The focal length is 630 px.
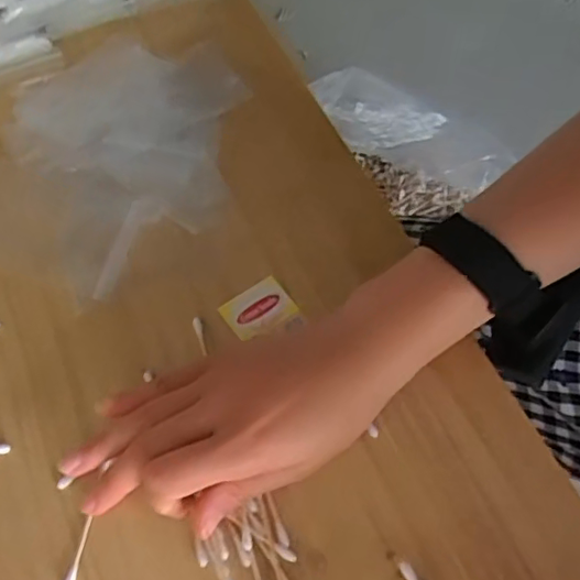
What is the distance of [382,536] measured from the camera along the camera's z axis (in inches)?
12.37

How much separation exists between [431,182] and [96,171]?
0.692m

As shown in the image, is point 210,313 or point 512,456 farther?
point 210,313

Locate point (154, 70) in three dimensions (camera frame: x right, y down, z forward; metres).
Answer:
(-0.098, -0.159, 0.459)

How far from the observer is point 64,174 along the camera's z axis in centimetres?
40.6

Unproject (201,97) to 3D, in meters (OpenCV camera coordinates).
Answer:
(-0.062, -0.135, 0.447)

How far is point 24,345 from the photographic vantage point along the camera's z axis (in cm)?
36.4

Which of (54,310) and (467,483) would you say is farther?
(54,310)

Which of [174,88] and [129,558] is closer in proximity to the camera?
[129,558]

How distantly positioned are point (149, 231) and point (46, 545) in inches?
7.36

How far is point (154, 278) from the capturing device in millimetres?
381

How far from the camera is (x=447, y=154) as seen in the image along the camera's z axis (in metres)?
1.026

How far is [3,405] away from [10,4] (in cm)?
28.1

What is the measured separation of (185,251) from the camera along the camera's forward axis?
0.389m

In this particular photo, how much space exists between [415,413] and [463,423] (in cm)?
2.6

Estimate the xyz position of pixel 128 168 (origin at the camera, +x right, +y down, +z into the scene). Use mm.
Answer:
(-105, -78, 407)

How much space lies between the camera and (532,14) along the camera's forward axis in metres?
1.660

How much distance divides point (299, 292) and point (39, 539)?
194 millimetres

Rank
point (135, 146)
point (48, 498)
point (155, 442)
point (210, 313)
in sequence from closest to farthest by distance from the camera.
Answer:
1. point (155, 442)
2. point (48, 498)
3. point (210, 313)
4. point (135, 146)

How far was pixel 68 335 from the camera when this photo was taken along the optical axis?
36.7 cm

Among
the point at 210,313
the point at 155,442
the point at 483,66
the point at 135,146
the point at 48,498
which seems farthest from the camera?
the point at 483,66

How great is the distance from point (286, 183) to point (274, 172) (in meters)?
0.013

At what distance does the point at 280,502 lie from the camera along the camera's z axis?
0.320 metres
